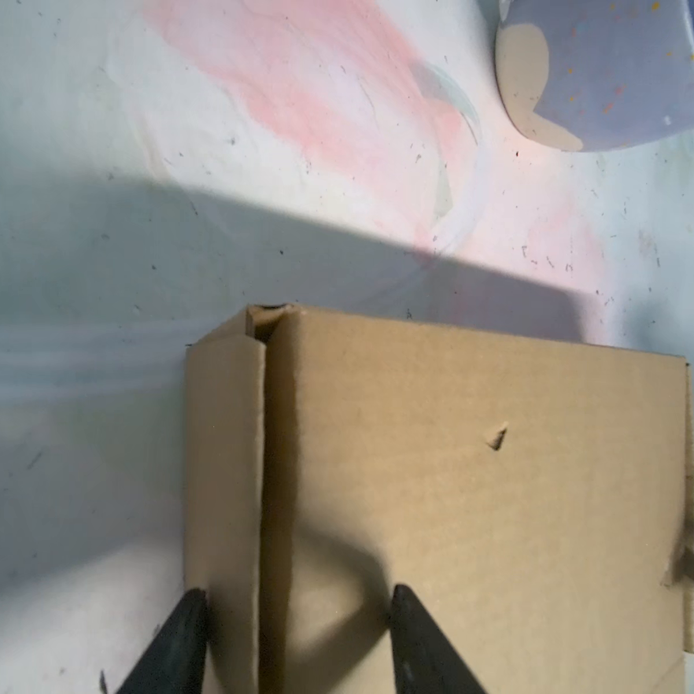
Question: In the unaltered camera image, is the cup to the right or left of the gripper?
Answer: Right

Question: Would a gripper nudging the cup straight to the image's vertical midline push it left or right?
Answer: Left

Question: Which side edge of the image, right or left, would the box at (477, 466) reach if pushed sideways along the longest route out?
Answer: Left

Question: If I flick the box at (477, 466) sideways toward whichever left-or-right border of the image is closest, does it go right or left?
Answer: Right

